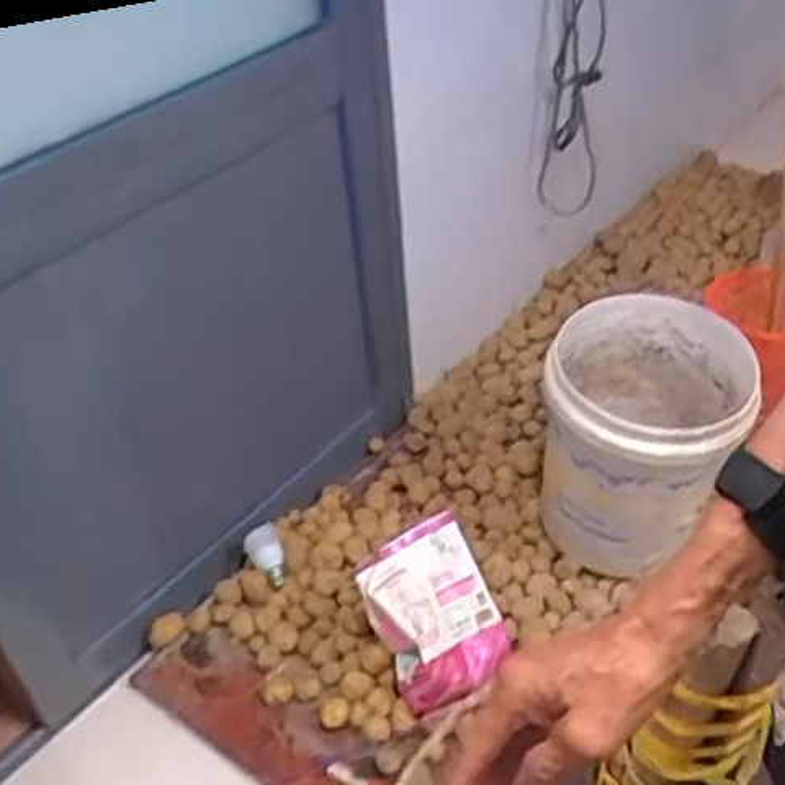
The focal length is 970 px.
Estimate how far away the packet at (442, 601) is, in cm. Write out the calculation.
Edge pixels: (395, 537), (469, 694)
Actual size ≈ 24.7 cm
Size in the image = √((469 − 395)² + (694 − 537)²) = 174 px
Depth = focal length × actual size ÷ size in the image = 970 × 24.7 ÷ 174 = 137.7 cm
